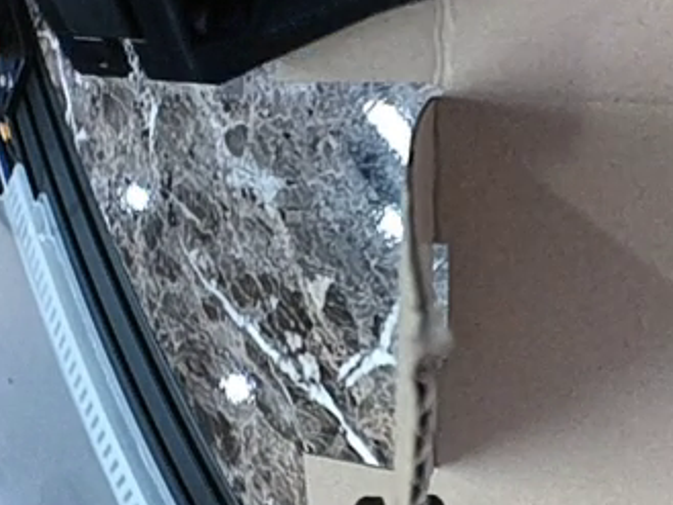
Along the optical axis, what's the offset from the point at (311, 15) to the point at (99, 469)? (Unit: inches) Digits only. 12.1
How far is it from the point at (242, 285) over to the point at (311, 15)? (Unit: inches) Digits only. 7.8
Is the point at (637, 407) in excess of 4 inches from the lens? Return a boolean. True
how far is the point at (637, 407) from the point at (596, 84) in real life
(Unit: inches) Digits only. 3.1
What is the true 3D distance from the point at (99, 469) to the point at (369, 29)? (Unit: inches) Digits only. 15.3
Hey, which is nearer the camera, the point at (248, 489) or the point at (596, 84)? point at (596, 84)
